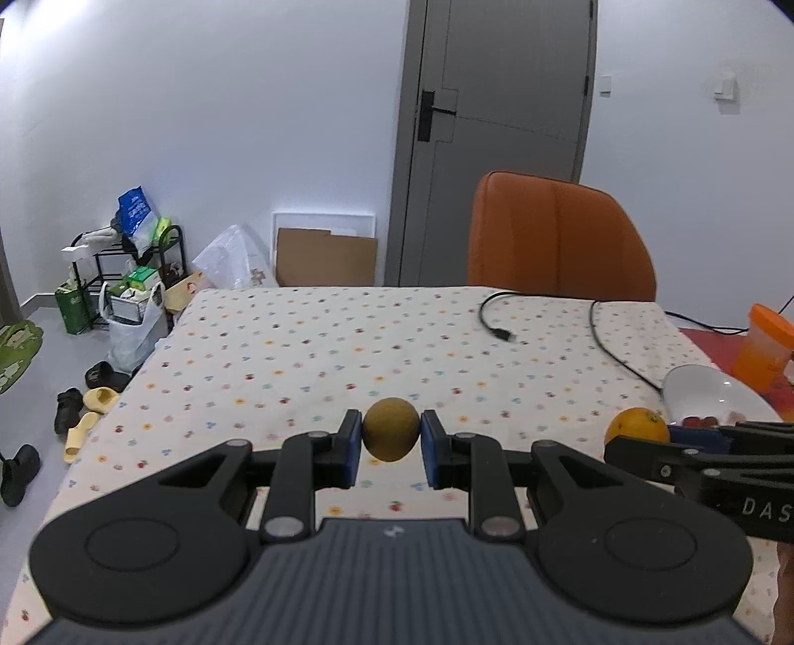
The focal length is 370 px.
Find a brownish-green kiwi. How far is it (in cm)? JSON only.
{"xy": [391, 429], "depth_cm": 13.5}
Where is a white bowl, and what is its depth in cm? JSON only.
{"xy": [695, 385], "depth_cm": 29.2}
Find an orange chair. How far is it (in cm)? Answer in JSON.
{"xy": [559, 236], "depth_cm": 62.9}
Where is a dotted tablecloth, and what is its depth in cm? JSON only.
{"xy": [308, 348], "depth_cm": 34.9}
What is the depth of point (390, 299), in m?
0.447
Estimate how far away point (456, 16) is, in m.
1.126
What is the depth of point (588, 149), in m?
1.410
